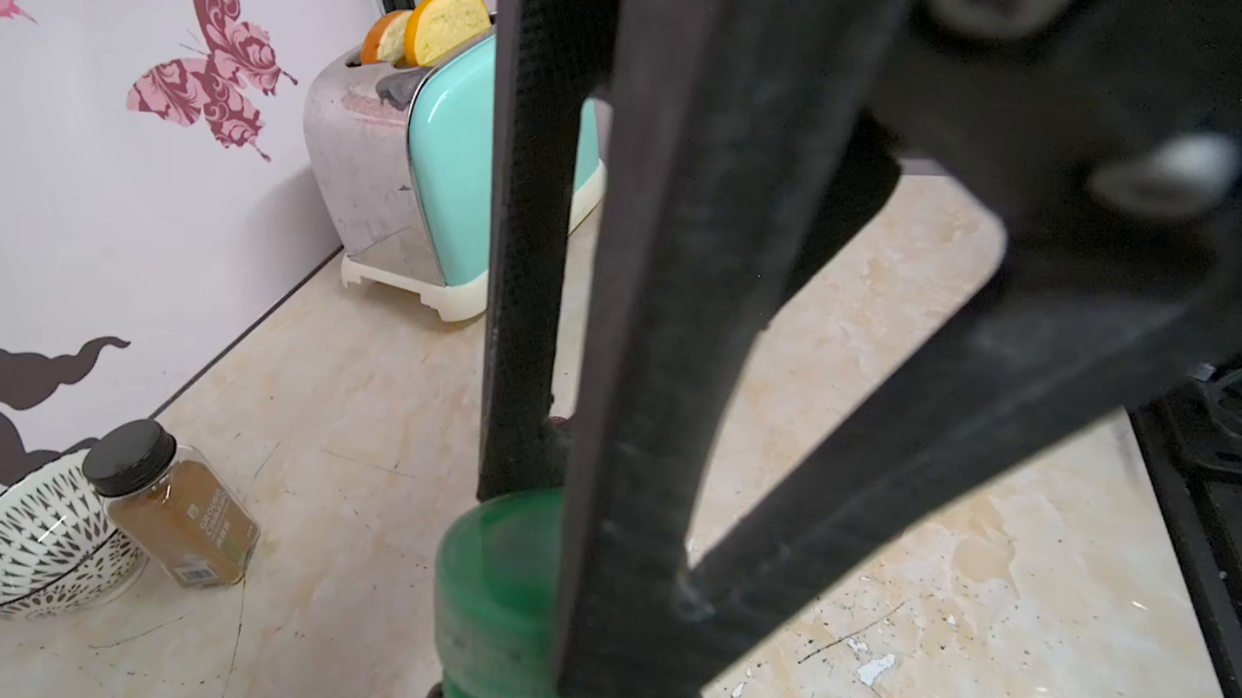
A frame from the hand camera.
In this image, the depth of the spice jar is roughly 0.328 m.
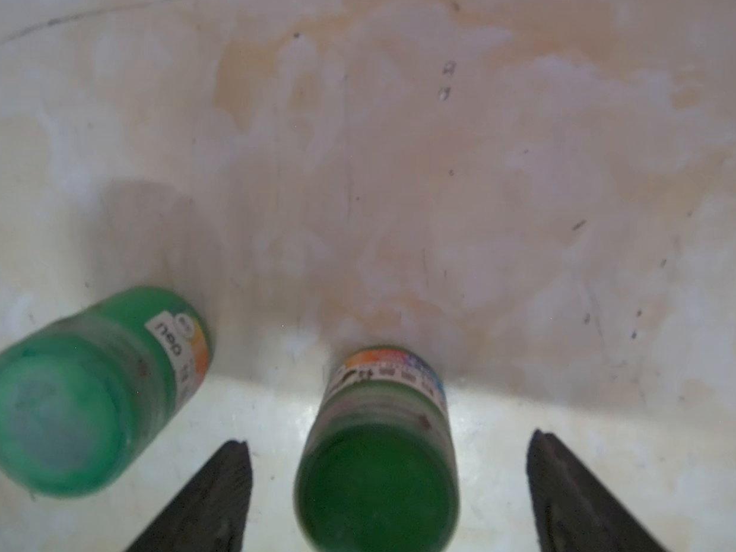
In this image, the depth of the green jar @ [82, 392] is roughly 0.077 m.
